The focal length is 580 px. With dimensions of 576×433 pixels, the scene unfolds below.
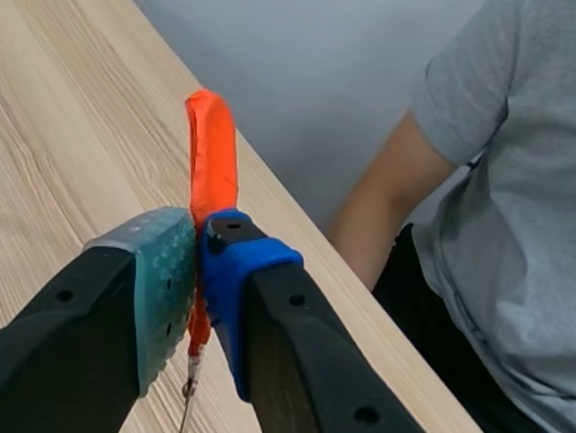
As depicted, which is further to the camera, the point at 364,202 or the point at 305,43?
the point at 305,43

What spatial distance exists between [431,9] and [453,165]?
0.299 m

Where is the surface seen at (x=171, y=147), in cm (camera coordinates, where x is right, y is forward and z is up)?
(-11.9, 58.2, 7.0)

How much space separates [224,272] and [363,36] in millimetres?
856

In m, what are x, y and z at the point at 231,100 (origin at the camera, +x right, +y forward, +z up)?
(-0.099, 1.008, 0.202)

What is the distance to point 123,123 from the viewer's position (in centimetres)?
58.2

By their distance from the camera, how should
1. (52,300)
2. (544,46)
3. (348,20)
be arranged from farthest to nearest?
1. (348,20)
2. (544,46)
3. (52,300)

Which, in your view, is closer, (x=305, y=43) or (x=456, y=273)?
(x=456, y=273)

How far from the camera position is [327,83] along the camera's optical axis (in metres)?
0.968

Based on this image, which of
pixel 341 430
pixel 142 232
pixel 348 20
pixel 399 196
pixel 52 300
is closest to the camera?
pixel 341 430

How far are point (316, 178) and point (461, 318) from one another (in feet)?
1.498

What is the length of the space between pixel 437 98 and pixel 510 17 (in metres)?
0.110

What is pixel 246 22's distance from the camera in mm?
906

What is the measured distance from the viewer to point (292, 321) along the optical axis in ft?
0.277

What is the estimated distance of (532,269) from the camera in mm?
676

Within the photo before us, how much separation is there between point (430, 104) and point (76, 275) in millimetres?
625

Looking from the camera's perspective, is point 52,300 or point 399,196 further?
point 399,196

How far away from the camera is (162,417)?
0.397m

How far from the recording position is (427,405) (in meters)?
0.481

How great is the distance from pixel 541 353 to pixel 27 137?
58.9cm

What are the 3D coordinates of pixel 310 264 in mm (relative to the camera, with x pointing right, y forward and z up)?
(20, 541, -45)

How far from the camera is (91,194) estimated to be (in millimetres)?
506

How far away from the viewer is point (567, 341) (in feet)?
2.153
